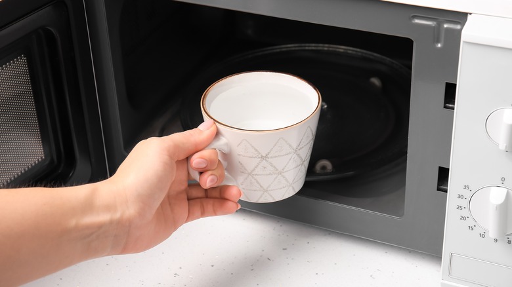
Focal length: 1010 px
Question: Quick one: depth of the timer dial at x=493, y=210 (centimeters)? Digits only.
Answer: 75.8

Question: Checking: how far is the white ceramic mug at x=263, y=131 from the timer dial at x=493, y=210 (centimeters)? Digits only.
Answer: 19.1

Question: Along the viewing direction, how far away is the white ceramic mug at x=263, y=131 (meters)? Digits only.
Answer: 0.816

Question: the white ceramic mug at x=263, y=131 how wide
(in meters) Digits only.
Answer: 0.112

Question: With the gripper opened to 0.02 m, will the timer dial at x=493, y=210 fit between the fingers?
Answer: No.

